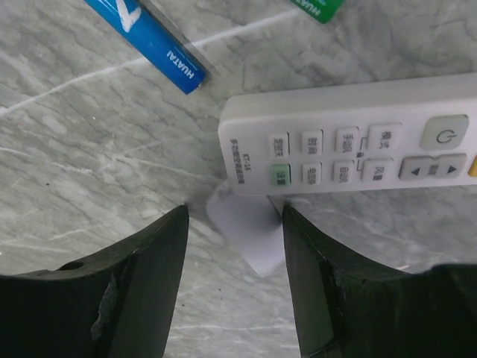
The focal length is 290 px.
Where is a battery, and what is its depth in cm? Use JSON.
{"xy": [127, 15], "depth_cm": 8.5}
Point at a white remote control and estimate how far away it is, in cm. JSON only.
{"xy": [405, 133], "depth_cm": 9.3}
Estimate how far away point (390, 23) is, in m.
0.089
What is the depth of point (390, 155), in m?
0.099
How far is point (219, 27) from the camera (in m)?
0.094
